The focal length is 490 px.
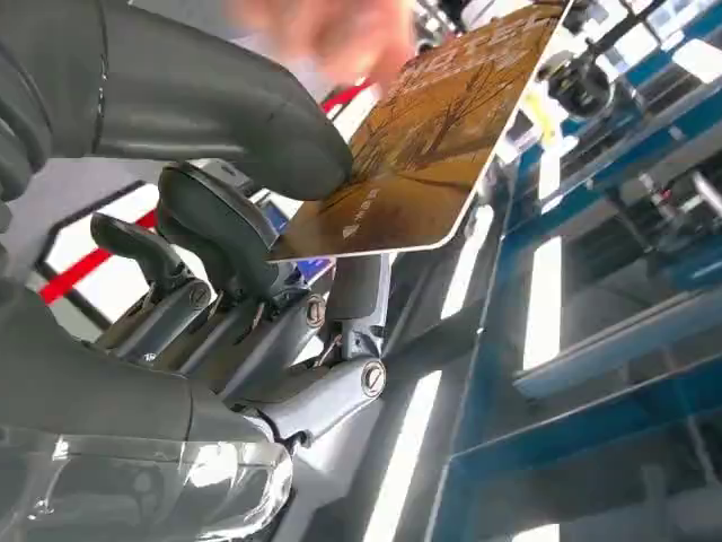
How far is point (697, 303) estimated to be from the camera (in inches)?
84.13

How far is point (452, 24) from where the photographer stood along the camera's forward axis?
1949mm

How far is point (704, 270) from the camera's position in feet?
6.468

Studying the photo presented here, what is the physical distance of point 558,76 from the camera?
199.4 cm

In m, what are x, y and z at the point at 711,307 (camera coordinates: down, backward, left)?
(0.157, -2.124, -1.502)

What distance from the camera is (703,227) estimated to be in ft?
6.425

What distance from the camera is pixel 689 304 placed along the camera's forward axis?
2.157 meters

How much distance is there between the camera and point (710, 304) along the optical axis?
2120mm

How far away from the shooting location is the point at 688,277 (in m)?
2.014

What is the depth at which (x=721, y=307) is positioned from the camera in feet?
6.915
